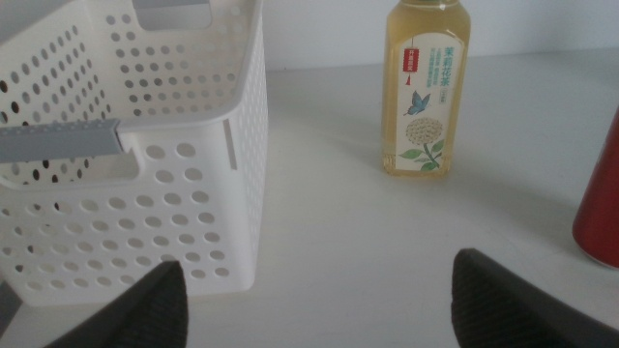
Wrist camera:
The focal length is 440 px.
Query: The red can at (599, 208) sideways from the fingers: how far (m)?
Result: right: 0.179
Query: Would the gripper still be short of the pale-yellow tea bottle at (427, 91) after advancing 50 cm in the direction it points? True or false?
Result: false
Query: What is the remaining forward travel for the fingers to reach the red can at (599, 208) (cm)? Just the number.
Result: 14.8
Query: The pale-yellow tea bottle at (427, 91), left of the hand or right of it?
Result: right
